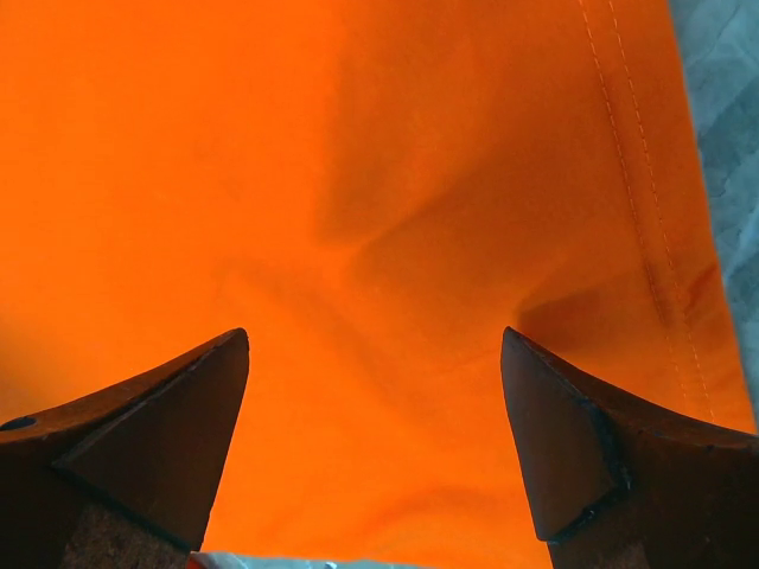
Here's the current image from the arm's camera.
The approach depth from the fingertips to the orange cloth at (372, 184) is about 5 centimeters.
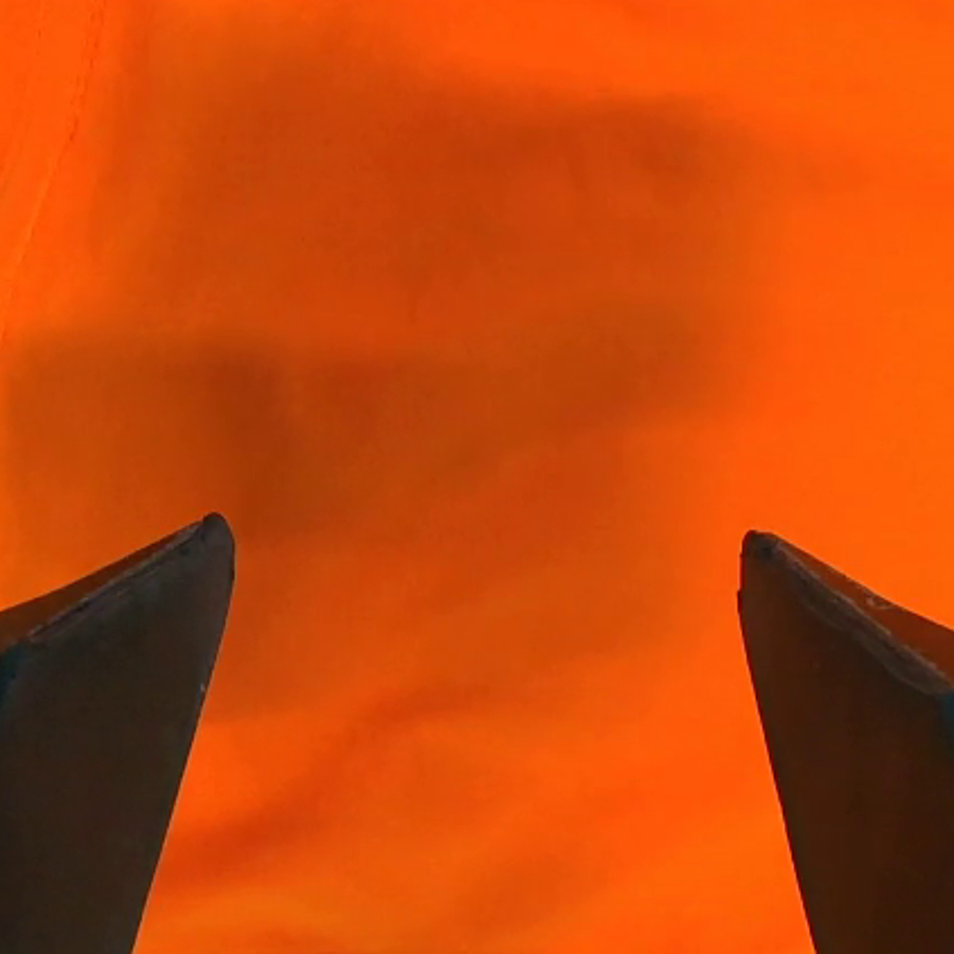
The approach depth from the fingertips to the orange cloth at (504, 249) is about 7 centimeters.
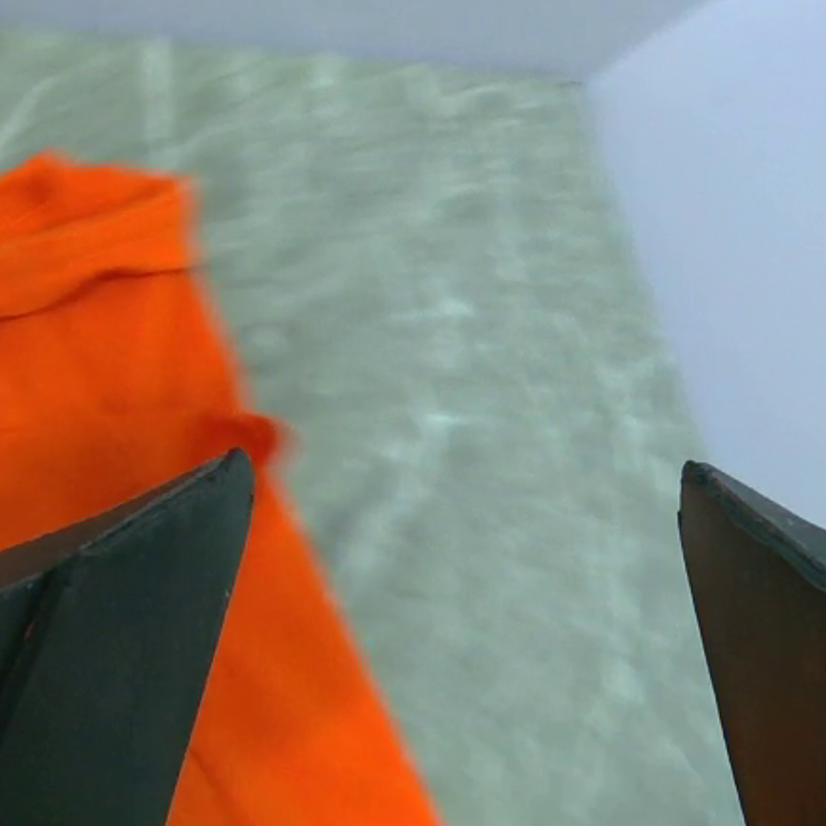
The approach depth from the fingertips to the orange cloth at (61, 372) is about 7 centimeters.
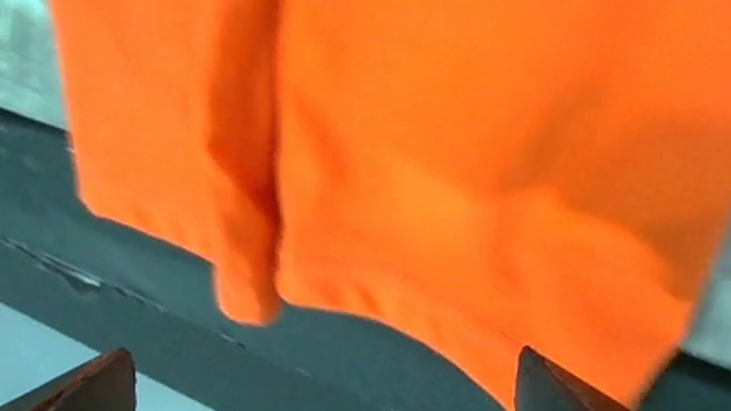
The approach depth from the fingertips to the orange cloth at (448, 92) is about 6 centimeters.
